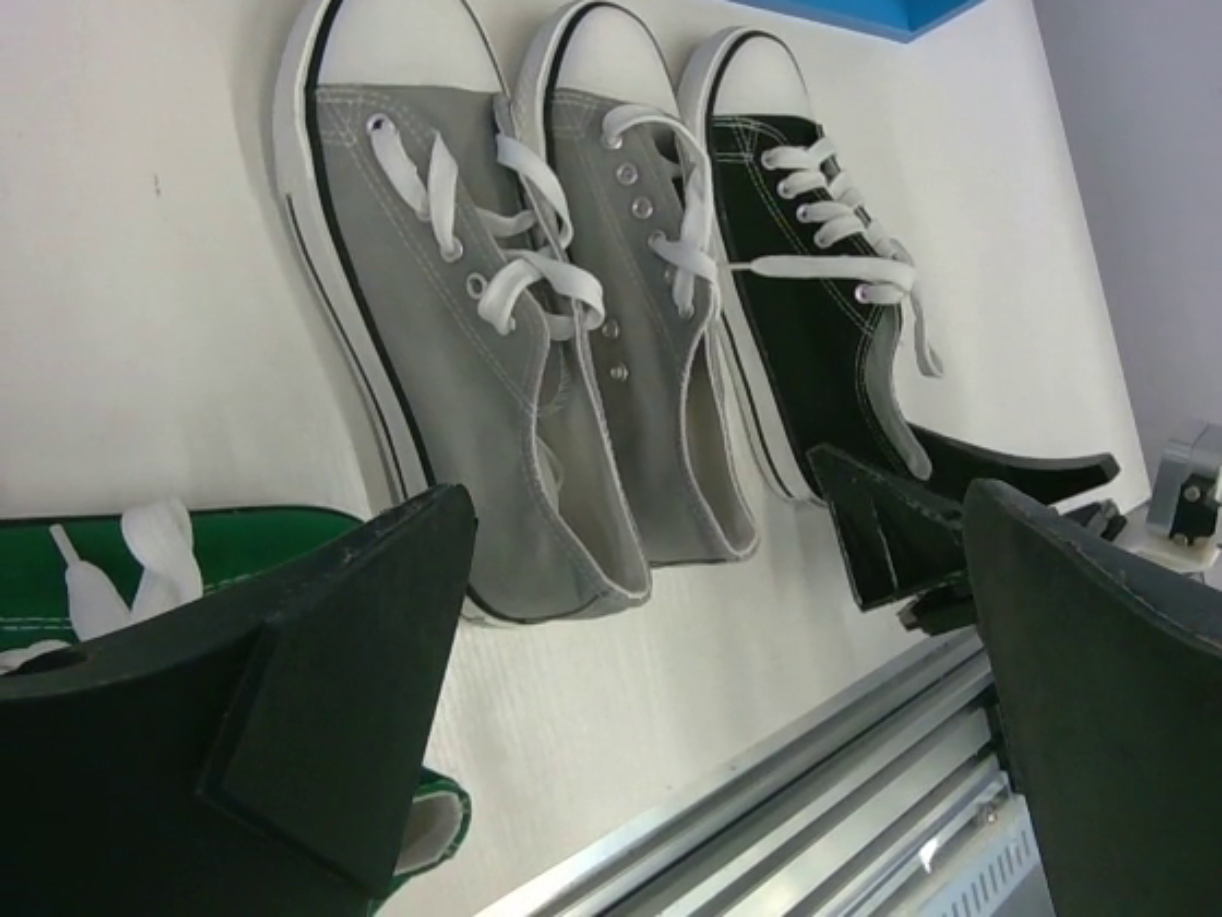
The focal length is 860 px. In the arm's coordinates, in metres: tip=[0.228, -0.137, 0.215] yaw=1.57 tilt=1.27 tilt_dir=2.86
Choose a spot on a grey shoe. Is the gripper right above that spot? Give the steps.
Grey shoe: at (459, 306)
Spot straight below the gripper: (336, 576)
Offset right in the picture ~ 0.013 m
Offset up in the picture ~ 0.088 m
Picture right, in the arm's axes = (cos(yaw), sin(yaw)) = (cos(1.57), sin(1.57)) = (0.001, 1.000)
Picture up, in the arm's axes = (-sin(yaw), cos(yaw)) = (-1.000, 0.001)
Move = offset right * picture right + offset up * picture up = 0.013 * (0.001, 1.000) + 0.088 * (-1.000, 0.001) = (-0.088, 0.013) m
Target = tip + move = (0.228, -0.137) + (-0.088, 0.013) = (0.140, -0.124) m
Distance to move = sqrt((-0.088)**2 + 0.013**2) = 0.089 m
Lined up (within 0.02 m)? 0.089 >= 0.02, so no
